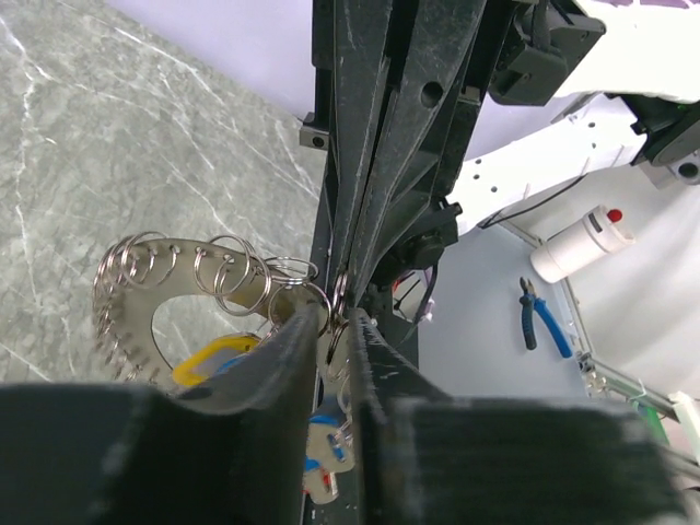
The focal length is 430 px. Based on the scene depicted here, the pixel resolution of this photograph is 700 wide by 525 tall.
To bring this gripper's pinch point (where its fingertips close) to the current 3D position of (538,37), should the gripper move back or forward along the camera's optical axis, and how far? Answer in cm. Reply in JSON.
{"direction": "forward", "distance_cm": 8.8}

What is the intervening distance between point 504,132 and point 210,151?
48.2 centimetres

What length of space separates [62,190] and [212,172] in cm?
15.6

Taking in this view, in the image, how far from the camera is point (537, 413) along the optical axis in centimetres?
3.3

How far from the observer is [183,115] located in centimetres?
51.1

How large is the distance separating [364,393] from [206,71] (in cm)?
61.5

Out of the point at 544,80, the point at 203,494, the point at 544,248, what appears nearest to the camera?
the point at 203,494

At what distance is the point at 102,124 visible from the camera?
437 millimetres

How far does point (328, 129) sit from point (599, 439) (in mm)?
190

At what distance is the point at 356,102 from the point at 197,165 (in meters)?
0.380

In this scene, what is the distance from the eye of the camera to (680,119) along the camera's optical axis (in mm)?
391

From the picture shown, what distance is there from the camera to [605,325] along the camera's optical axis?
3.974ft

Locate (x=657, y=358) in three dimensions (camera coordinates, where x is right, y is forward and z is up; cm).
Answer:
(95.7, 131.0, -28.8)

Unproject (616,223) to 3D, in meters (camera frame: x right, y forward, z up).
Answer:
(0.468, 0.742, 0.073)

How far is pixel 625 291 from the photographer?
1.111m

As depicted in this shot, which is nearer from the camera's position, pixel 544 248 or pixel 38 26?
pixel 38 26

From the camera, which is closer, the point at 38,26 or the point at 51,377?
the point at 51,377

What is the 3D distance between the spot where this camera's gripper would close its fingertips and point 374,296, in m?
0.367

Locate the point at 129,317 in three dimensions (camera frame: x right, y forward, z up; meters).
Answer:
(-0.095, 0.185, -0.023)

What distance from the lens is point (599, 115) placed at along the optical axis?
1.365 ft

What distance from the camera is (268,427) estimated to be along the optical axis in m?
0.064

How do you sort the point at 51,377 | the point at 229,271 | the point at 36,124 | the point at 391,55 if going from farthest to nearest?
1. the point at 36,124
2. the point at 51,377
3. the point at 229,271
4. the point at 391,55

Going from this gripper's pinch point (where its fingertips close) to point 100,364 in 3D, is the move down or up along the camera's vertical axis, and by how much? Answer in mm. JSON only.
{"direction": "down", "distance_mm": 57}

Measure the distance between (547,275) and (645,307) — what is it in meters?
0.534

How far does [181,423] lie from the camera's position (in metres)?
0.040

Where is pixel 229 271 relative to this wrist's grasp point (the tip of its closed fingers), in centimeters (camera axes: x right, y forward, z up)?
(-4.3, 2.4, 1.5)

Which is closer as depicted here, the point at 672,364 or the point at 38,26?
the point at 38,26
